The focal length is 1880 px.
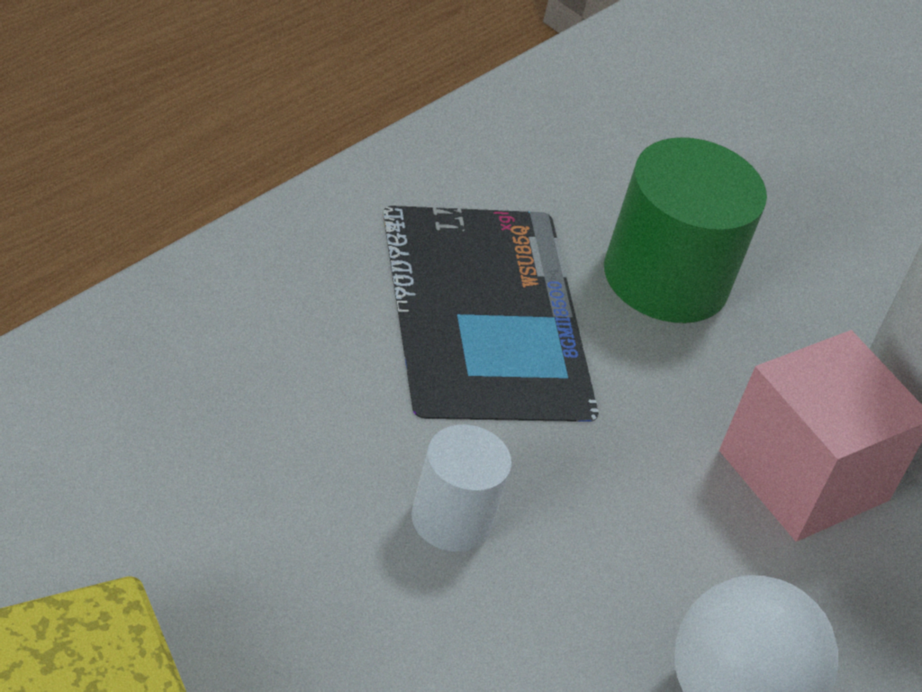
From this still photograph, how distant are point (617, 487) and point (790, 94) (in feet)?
0.664

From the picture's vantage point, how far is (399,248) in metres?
0.568

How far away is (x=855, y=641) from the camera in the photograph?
49.8cm

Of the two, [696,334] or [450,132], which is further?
[450,132]

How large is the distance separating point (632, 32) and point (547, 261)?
0.425ft

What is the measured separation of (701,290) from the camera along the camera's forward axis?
56.0 centimetres

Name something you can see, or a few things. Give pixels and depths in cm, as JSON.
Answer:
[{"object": "block", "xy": [823, 434], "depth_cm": 49.7}, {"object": "card", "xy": [486, 316], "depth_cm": 55.5}]

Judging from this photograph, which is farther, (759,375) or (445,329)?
(445,329)

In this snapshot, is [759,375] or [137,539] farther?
[759,375]

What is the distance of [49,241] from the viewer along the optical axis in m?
1.801

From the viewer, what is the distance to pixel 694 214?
544 millimetres

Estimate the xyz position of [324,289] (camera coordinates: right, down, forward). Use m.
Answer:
(-0.040, -0.016, 0.552)

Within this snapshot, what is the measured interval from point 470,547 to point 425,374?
0.202 feet

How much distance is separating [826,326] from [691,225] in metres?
0.067

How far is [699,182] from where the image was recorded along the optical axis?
0.554 m

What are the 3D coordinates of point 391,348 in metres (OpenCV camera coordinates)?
(-0.020, 0.001, 0.540)

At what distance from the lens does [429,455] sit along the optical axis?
0.481 meters

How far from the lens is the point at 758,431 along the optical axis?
0.518 metres
